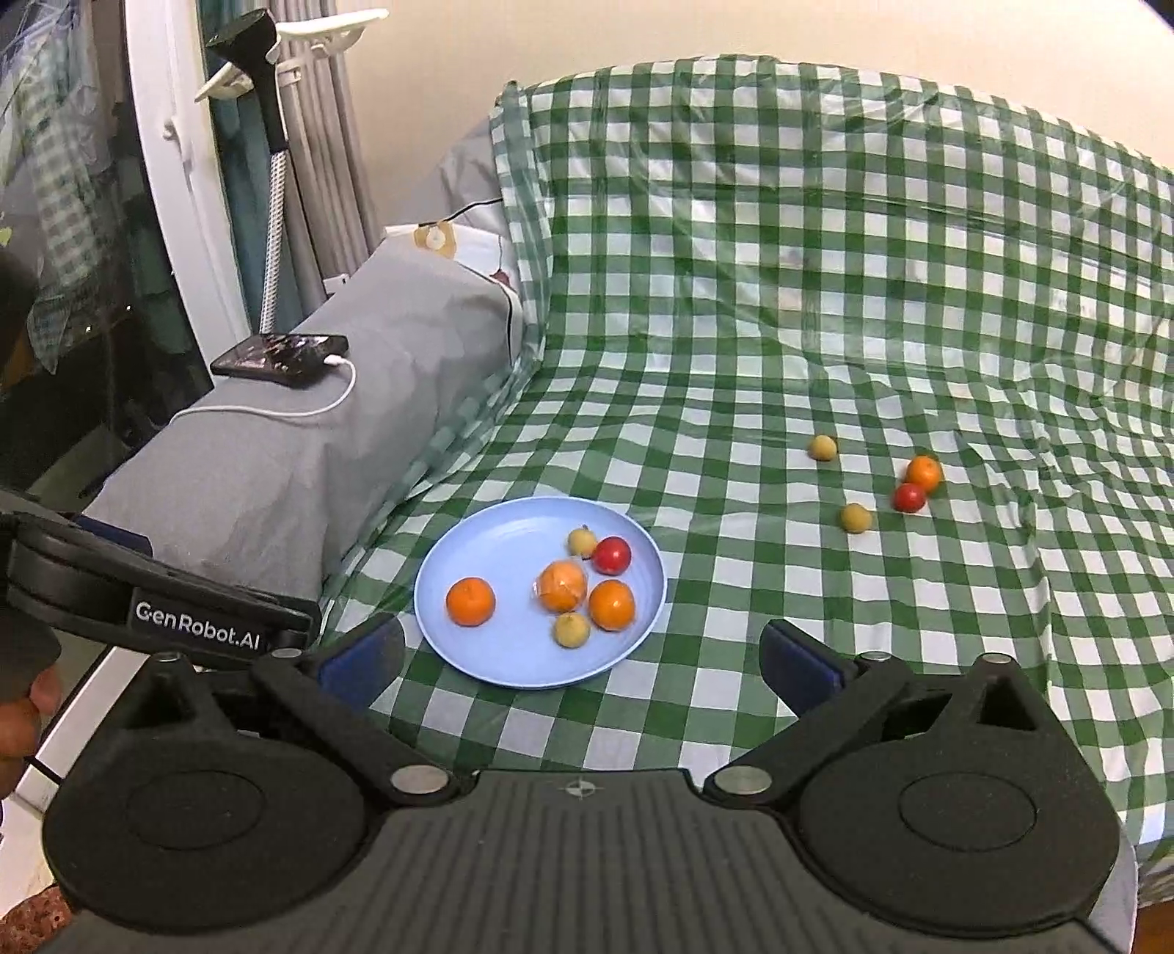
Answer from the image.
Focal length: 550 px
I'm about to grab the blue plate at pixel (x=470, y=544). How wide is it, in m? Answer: 0.197m
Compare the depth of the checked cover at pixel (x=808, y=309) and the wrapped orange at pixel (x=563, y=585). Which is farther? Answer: the checked cover
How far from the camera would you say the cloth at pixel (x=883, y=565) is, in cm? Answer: 43.0cm
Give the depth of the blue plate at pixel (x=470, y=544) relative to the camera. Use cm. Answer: 47.3cm
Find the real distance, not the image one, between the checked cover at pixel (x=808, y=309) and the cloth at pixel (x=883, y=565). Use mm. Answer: 403mm
